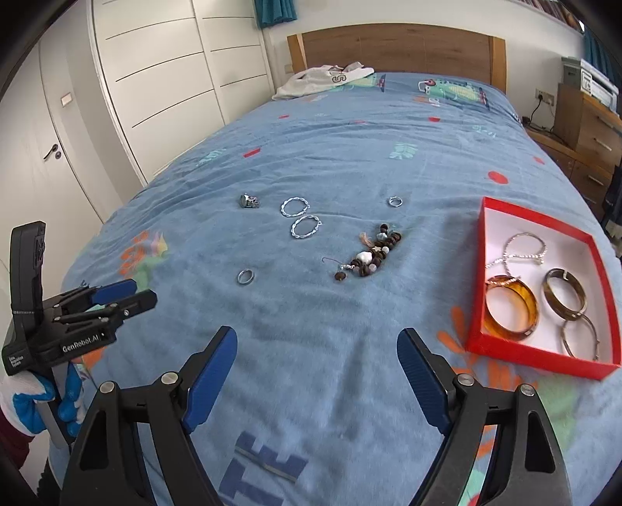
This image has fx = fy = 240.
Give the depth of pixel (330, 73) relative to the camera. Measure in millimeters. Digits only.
1071

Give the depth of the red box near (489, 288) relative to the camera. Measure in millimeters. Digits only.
203

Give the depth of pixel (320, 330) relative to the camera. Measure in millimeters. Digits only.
210

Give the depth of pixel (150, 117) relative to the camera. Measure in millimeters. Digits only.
858

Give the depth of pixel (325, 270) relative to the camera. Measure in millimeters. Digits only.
252

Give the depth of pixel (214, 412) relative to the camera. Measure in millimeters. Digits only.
174

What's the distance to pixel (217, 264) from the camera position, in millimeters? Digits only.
299

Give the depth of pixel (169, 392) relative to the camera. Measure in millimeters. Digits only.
60

